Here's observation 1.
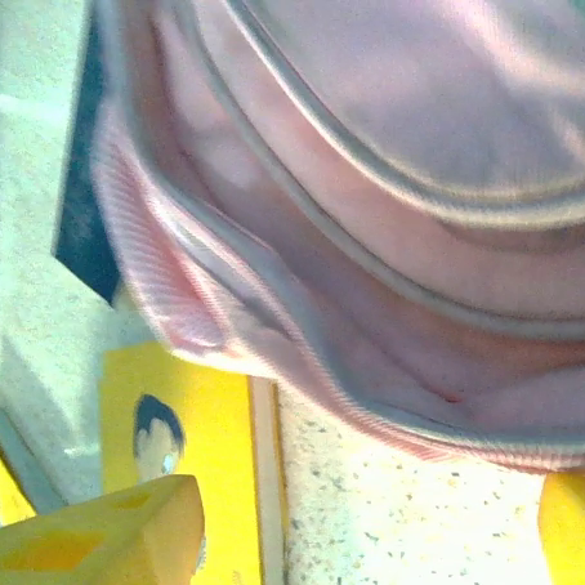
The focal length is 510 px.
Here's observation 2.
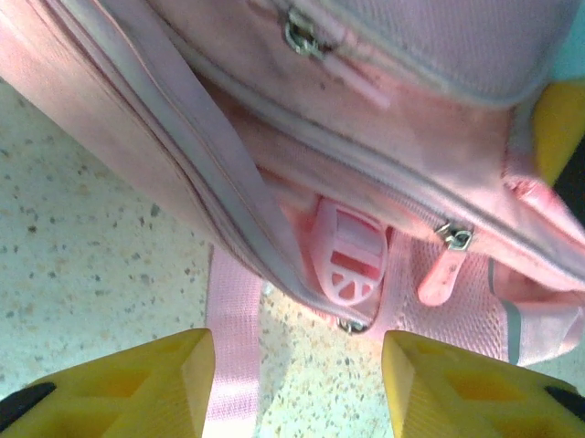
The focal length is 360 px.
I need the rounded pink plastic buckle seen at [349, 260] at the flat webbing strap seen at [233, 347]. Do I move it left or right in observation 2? left
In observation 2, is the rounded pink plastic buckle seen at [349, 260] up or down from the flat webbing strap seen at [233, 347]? up
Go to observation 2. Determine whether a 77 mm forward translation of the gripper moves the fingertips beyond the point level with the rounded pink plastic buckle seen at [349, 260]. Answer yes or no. yes
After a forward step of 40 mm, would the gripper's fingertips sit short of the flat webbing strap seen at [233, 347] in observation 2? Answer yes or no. yes
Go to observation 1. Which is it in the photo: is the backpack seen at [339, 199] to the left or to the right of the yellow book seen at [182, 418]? right
